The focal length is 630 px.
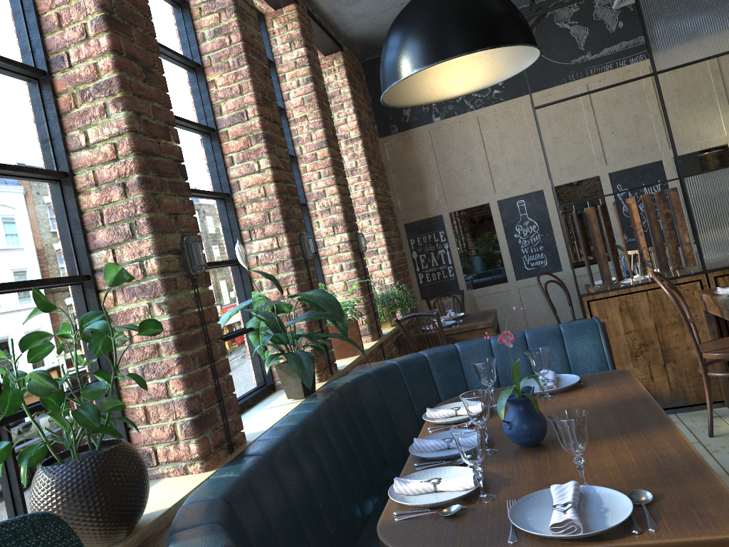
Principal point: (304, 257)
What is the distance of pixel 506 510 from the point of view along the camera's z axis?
1559mm

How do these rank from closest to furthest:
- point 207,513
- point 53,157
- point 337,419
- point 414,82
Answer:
1. point 207,513
2. point 53,157
3. point 414,82
4. point 337,419

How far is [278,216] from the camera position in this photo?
3.12 metres

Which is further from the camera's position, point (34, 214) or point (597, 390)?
point (597, 390)

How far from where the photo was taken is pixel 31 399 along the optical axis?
1734 mm

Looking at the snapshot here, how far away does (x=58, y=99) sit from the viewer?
6.74 feet

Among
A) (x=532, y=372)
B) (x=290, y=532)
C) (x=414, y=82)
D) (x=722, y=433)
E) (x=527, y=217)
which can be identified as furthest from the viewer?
(x=527, y=217)

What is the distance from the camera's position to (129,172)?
1.98 m

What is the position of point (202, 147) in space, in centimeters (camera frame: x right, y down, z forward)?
(-51, -54, 311)

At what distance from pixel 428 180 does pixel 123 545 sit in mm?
5072

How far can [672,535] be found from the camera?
4.15 feet

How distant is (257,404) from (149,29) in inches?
65.5

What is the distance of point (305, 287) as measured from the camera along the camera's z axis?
318cm

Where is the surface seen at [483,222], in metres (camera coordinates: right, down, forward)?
(1.69, -0.33, 5.92)

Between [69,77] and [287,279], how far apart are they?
57.4 inches

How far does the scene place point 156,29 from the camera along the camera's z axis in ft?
9.60

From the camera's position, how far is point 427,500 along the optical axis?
68.0 inches

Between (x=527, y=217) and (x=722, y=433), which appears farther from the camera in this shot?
(x=527, y=217)

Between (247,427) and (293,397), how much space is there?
380mm

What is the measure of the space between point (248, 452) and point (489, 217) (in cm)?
442

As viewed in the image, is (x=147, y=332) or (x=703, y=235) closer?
(x=147, y=332)

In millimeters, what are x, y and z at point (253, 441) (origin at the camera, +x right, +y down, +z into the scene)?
(-179, 650, 2210)

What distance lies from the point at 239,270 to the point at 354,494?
1.25m
